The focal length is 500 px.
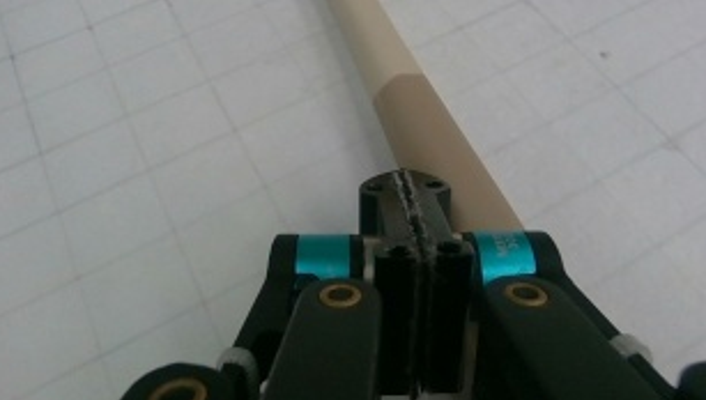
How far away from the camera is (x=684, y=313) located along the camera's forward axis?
0.345 ft

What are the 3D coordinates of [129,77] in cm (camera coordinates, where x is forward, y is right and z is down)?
(14.0, -6.3, -3.5)

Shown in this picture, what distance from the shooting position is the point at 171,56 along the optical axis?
14.3 cm

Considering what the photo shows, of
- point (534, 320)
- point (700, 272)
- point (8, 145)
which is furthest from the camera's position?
point (8, 145)

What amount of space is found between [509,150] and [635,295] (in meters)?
0.043

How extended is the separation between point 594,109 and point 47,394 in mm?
144

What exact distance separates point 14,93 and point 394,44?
107mm

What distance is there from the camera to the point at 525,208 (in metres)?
0.117

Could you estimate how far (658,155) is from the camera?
0.403ft

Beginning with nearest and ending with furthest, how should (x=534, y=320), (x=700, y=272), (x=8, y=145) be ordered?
(x=534, y=320) → (x=700, y=272) → (x=8, y=145)

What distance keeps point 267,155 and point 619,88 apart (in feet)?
0.310

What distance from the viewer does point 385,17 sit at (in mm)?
142

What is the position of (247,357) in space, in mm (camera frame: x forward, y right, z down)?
(65, -14, 21)

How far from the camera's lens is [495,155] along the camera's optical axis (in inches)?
4.91

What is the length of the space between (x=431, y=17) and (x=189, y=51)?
2.80 inches

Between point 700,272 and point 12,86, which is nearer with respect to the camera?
point 700,272

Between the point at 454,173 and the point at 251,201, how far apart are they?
0.162ft

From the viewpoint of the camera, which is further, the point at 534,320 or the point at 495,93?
the point at 495,93

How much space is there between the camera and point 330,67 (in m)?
0.139

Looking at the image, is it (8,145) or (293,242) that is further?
(8,145)

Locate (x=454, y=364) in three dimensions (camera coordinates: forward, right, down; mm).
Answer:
(75, 15, 25)

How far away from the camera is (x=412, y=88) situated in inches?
4.67

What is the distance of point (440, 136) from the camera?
10.6 centimetres
